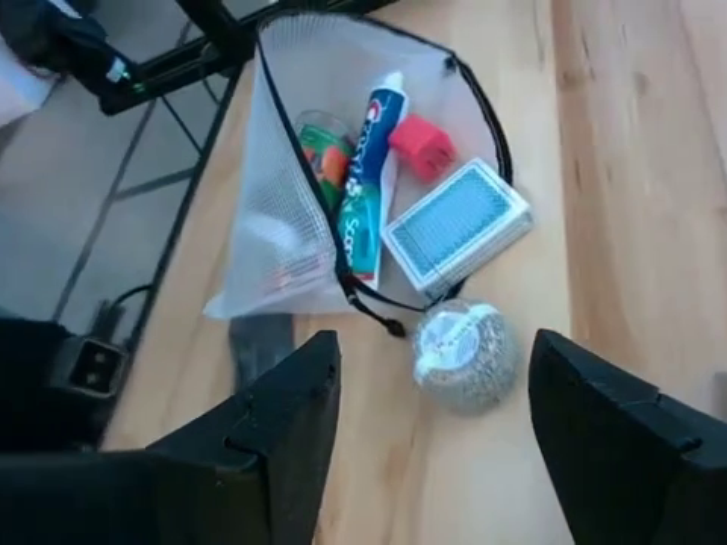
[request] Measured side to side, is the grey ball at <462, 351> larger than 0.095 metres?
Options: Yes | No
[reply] No
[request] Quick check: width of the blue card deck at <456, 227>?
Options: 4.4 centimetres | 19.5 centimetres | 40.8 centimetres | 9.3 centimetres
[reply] 9.3 centimetres
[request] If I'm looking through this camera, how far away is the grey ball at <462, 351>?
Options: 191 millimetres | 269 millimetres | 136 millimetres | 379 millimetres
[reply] 269 millimetres
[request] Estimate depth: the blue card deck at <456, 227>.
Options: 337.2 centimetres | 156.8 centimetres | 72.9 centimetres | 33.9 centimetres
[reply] 33.9 centimetres
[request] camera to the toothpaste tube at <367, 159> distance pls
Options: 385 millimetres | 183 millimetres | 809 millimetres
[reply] 385 millimetres
